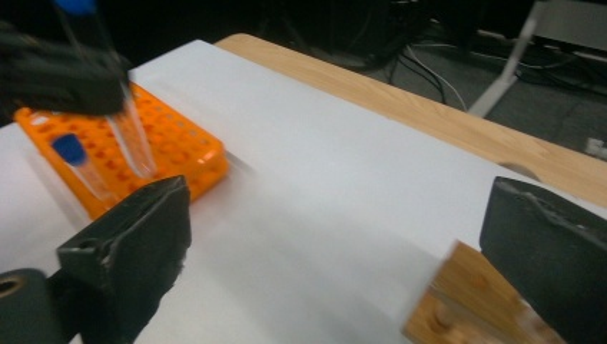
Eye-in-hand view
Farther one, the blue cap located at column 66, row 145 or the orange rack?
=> the orange rack
